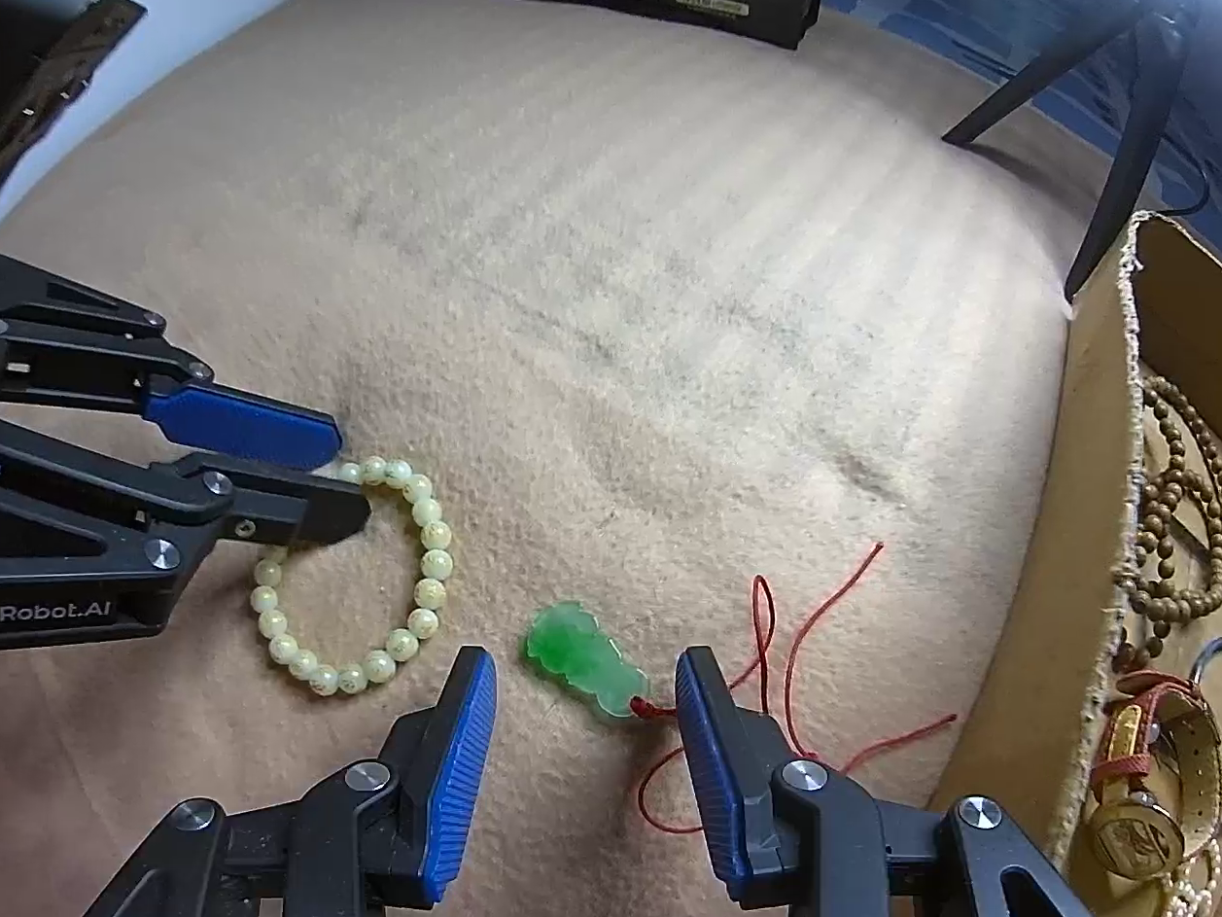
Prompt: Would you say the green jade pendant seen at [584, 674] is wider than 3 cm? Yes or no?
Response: No.

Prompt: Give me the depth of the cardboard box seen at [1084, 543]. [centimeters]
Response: 9.7 cm.

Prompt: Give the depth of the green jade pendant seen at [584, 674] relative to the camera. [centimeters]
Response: 13.2 cm.

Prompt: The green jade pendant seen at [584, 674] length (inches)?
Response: 1.2 in.

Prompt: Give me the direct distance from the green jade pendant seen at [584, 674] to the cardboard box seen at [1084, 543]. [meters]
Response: 0.119 m.

